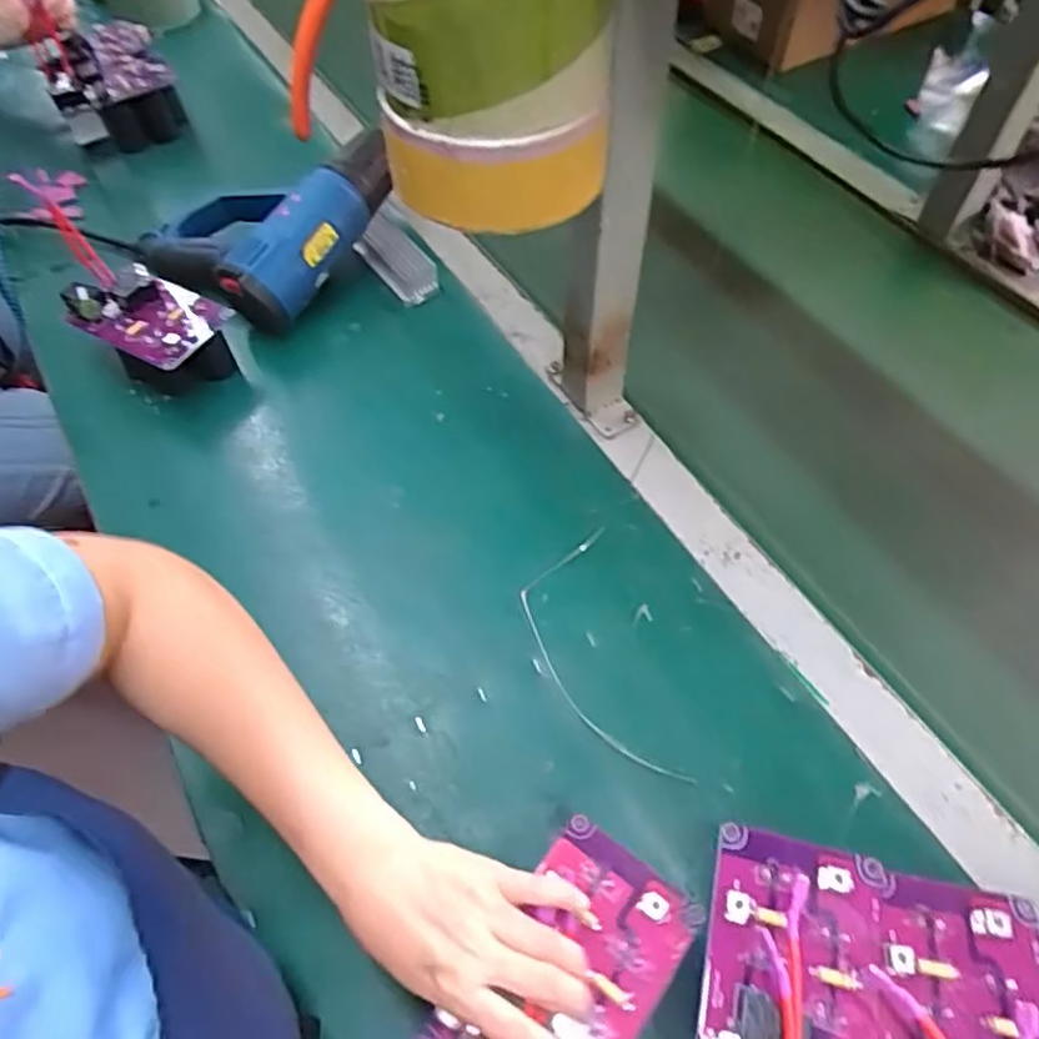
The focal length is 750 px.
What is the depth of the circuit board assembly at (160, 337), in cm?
67.5
